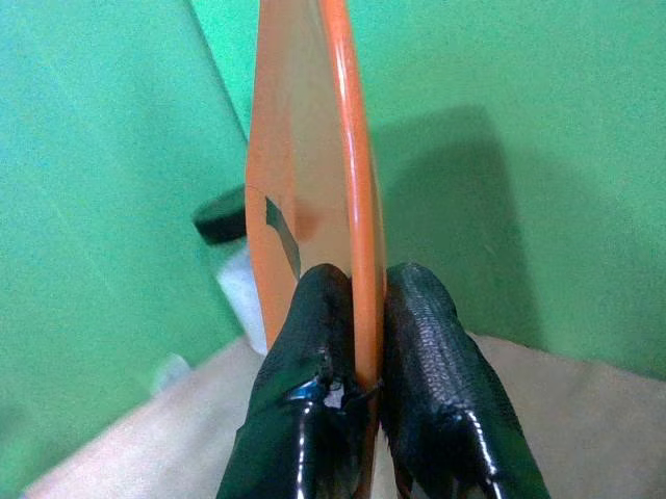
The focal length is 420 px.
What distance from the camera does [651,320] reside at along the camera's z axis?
0.795 feet

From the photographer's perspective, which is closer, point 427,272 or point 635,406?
point 427,272

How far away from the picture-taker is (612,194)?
223mm

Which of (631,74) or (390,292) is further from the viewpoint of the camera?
(631,74)

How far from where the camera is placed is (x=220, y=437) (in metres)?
0.348

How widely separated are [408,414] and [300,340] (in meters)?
0.019

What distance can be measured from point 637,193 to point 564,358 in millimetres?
137

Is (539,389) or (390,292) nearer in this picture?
(390,292)

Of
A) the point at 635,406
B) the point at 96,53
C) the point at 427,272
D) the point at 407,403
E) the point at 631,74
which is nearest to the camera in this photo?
the point at 407,403

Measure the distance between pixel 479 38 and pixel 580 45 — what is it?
0.052m

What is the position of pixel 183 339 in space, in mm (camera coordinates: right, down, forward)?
(-157, 100, 437)

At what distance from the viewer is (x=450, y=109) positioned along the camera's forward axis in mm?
266

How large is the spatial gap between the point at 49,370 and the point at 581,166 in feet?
1.460

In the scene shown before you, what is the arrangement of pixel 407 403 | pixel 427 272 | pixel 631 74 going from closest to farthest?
pixel 407 403 → pixel 427 272 → pixel 631 74

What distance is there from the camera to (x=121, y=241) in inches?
15.74

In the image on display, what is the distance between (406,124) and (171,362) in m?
0.330

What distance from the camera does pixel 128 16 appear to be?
1.297 ft

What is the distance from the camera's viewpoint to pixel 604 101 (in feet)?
0.670

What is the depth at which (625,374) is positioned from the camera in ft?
0.883

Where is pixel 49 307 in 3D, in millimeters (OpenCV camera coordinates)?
(-254, 57, 372)

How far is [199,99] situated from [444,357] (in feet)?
1.415

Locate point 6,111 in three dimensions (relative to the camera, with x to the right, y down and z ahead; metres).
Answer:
(-0.275, -0.111, 0.351)

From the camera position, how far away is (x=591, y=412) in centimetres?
25.5
